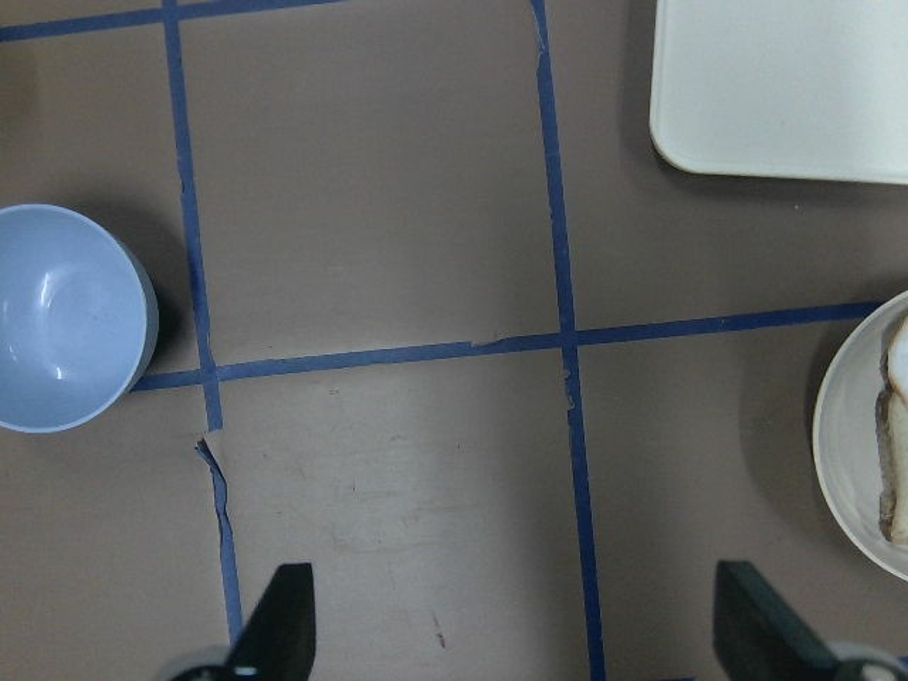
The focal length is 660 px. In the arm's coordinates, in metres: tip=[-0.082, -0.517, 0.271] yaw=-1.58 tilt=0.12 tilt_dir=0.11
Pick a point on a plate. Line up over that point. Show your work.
Plate: at (846, 450)
Spot straight below the gripper: (487, 433)
Gap right in the picture ≈ 0.232 m
Gap up in the picture ≈ -0.015 m
Picture right, in the arm's axes = (cos(yaw), sin(yaw)) = (cos(-1.58), sin(-1.58)) = (-0.009, -1.000)
Picture up, in the arm's axes = (-sin(yaw), cos(yaw)) = (1.000, -0.009)
Move = gap right * picture right + gap up * picture up = 0.232 * (-0.009, -1.000) + (-0.015) * (1.000, -0.009) = (-0.017, -0.232) m
Target = tip + move = (-0.082, -0.517) + (-0.017, -0.232) = (-0.099, -0.749) m
Distance to move = sqrt((-0.017)^2 + (-0.232)^2) = 0.233 m
Lined up already (within 0.02 m)? 0.233 >= 0.02, so no
